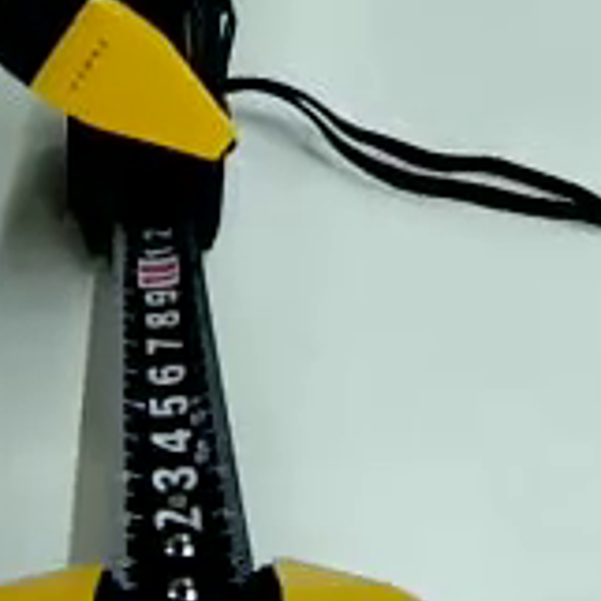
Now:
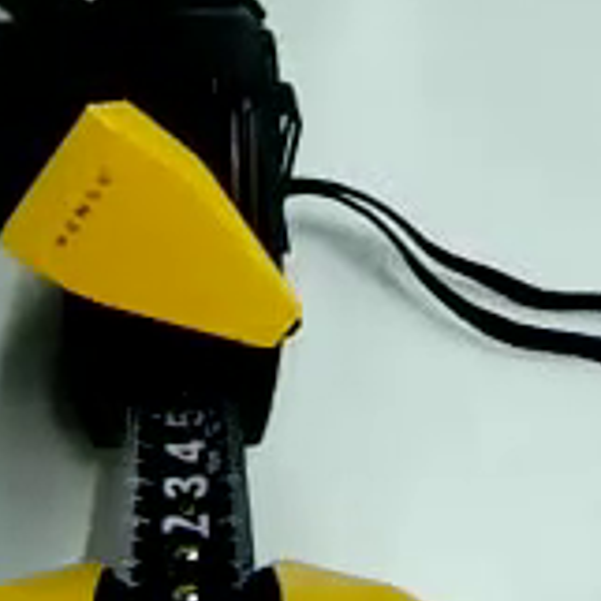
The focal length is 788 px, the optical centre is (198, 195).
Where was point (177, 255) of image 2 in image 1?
[146, 97]
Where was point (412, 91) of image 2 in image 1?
[341, 28]
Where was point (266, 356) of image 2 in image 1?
[213, 169]
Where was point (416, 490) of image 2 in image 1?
[337, 301]
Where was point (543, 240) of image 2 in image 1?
[446, 134]
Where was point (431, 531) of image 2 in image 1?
[349, 329]
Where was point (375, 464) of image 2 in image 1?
[304, 284]
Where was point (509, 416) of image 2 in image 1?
[413, 253]
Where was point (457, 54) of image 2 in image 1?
out of view
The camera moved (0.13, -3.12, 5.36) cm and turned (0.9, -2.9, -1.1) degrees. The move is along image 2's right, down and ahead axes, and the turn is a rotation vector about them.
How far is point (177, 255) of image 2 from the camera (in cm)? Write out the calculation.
Match in image 1: (146, 97)
Lens distortion: small
Corrected for the turn = (146, 97) rotated by (-0.9, 2.9, 1.1) degrees = (188, 109)
Disparity in y = 109 - 255 = -146 px
Pixels from centre = 109 - 195 = -86 px
Depth = (focal length × move down - pixels from centre × move ahead) / disparity = (788 × (-3.12) - (-86) × 5.36) / (-146) = (-2458.56 - (-460.96)) / (-146) = -1997.6 / (-146) = 13.7 cm
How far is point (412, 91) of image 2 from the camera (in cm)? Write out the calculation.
Match in image 1: (341, 28)
Lens distortion: too large to triangulate
Estimated depth ≈ 31.7 cm
